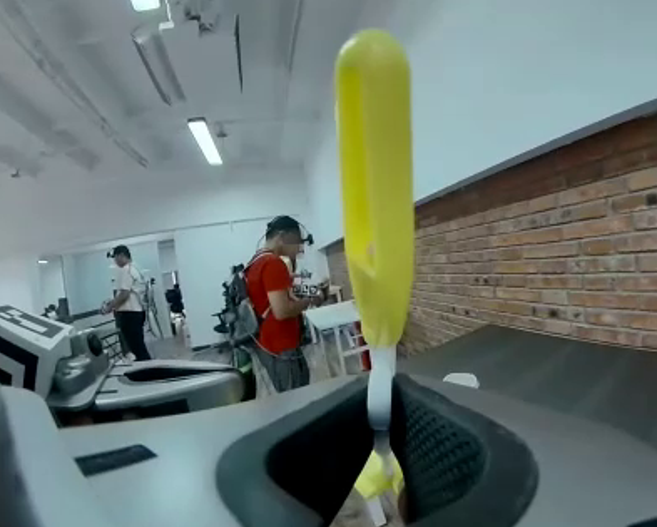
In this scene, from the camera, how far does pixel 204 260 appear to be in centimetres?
413.0

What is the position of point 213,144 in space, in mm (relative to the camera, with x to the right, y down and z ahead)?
(-1468, -1417, 2922)

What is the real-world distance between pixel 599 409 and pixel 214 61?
2.92 meters

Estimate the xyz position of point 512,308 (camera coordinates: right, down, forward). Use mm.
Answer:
(764, 205, 876)

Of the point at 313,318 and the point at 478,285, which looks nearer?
the point at 478,285

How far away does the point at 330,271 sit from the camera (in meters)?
4.19

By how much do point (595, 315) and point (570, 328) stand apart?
11.5cm

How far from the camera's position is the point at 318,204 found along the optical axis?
369.6cm

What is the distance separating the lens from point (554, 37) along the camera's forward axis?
361 millimetres

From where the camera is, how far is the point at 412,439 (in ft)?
0.26

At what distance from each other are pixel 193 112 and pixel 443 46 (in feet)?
9.30

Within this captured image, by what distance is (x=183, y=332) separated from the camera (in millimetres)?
5412

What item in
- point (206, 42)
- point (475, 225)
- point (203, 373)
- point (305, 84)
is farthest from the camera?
point (305, 84)

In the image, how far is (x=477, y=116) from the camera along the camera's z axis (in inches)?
28.62

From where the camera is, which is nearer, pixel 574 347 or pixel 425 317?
pixel 574 347

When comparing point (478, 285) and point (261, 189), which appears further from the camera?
point (261, 189)

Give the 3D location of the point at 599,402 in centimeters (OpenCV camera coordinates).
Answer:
(57.4, 33.2, 31.8)

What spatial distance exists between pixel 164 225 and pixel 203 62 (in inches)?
117.00

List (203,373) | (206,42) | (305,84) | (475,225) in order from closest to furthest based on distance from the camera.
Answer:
(203,373), (475,225), (206,42), (305,84)

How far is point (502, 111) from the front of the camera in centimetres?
61.9

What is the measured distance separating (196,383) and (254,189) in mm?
4478

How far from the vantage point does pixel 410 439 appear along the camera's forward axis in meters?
0.08

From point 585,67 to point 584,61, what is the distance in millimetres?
21
